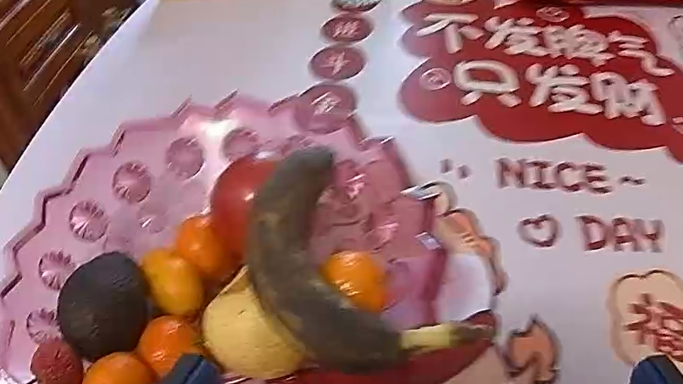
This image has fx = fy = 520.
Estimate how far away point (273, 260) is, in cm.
23.5
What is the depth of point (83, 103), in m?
0.458
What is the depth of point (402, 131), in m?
0.436
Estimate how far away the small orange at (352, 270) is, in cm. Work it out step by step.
True size ≈ 3.6 cm
Edge pixels: (333, 254), (387, 299)
Size in pixels = sqrt((387 - 333)^2 + (299 - 254)^2) = 70 px
Distance from the camera = focal length * true size / size in pixels = 520 * 3.6 / 70 = 26.7 cm
